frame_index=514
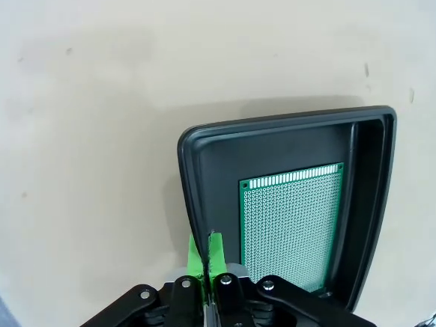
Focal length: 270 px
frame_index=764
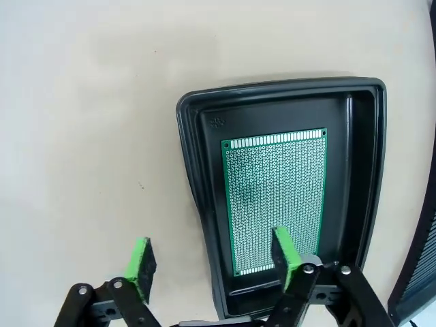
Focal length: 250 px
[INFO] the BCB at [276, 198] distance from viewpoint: 17.3 centimetres
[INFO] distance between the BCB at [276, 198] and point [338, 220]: 6.7 centimetres
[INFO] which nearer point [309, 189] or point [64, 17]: point [64, 17]
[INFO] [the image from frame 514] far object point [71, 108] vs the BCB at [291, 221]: the BCB at [291, 221]
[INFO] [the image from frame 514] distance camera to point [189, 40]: 13.8 centimetres
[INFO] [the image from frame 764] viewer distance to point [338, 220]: 19.0 centimetres
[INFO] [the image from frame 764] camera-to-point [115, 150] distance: 14.5 centimetres
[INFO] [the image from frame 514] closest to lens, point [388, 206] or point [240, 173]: point [240, 173]
